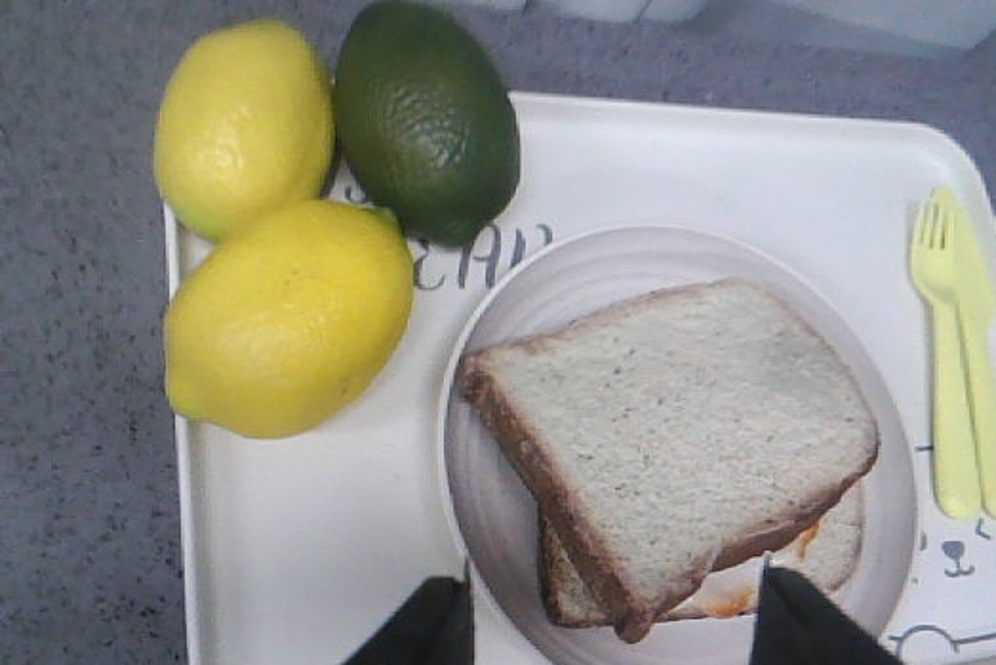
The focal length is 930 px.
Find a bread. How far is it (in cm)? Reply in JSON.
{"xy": [682, 427], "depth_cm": 32.3}
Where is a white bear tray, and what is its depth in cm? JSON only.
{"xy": [315, 528], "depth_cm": 31.8}
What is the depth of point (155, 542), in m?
0.301
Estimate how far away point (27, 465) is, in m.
0.296
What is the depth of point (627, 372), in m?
0.328
